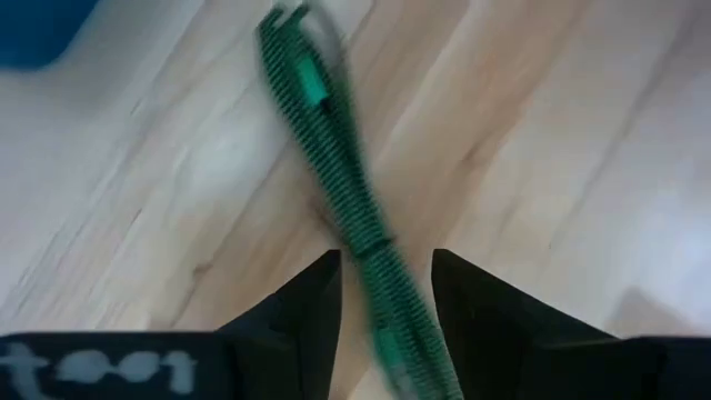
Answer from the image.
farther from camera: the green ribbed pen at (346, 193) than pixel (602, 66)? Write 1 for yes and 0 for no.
0
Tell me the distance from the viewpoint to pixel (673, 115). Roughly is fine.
0.17 m
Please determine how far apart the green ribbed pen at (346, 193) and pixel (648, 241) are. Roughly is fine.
0.15 m
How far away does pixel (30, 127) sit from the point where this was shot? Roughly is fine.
0.13 m
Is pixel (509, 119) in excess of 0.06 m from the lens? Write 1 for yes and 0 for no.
1
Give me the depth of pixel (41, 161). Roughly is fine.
0.13 m
